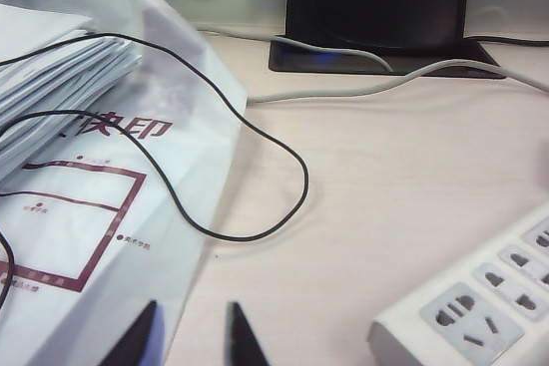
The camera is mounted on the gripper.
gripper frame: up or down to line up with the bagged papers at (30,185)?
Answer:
down
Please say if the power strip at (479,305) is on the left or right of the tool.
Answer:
right
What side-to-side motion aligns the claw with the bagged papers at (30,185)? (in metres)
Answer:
left: 0.133 m
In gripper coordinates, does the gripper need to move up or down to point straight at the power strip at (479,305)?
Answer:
down
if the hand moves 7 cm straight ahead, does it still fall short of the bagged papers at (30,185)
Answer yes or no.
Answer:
yes
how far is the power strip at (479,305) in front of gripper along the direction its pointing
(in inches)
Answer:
3.4 in
